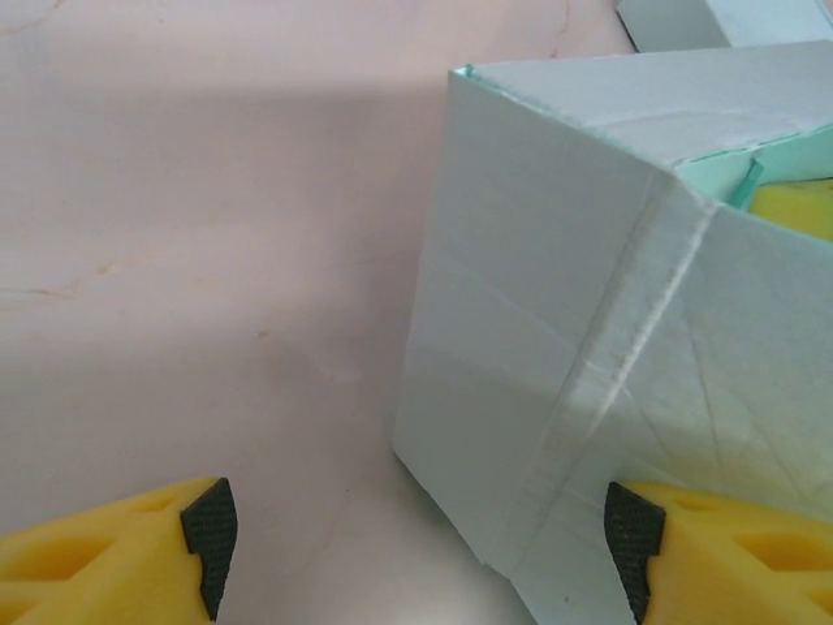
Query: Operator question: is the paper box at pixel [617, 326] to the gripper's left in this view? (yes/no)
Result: No.
